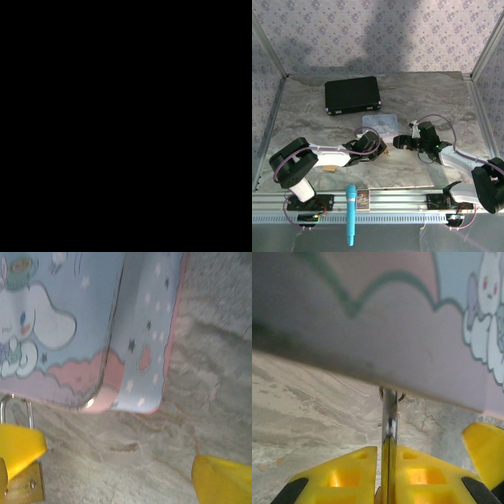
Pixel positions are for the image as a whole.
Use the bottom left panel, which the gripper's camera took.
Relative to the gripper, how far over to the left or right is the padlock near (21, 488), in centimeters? left 5.0 cm
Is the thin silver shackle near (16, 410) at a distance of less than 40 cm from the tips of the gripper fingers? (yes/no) yes
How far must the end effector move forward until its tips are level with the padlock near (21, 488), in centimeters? approximately 3.0 cm
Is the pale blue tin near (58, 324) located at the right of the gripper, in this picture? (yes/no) no
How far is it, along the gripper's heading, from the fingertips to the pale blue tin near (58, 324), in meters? approximately 0.039 m
